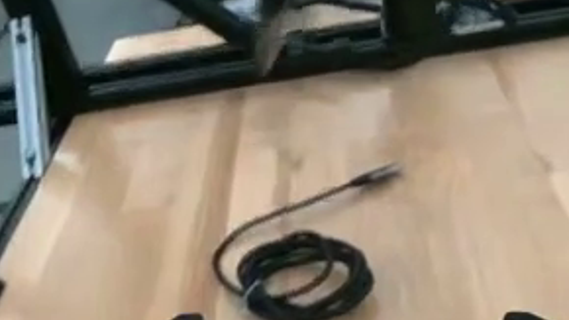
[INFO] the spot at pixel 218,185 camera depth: 20.0 inches
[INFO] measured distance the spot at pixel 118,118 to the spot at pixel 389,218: 12.6 inches
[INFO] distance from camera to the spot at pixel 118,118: 25.1 inches
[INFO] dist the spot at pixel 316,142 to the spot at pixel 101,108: 9.9 inches
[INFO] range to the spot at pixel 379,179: 18.6 inches
